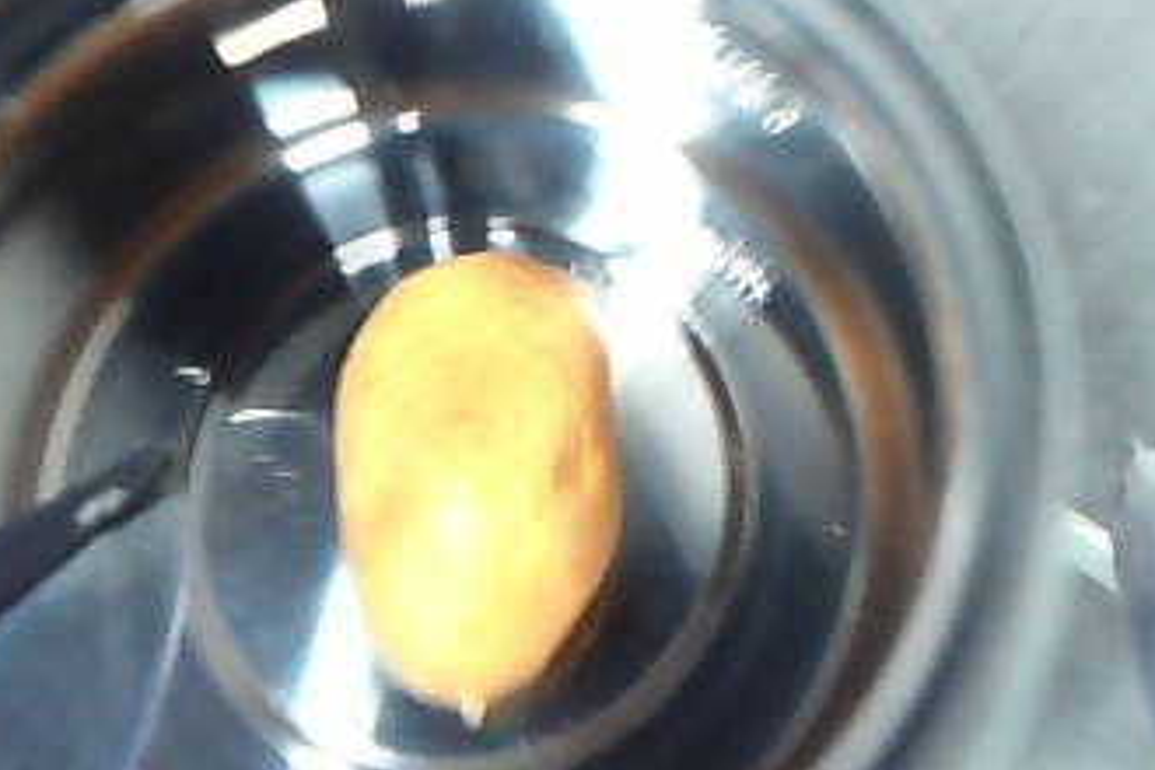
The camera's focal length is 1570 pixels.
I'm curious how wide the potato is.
approximately 5.7 centimeters
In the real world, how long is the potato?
approximately 8.7 centimeters
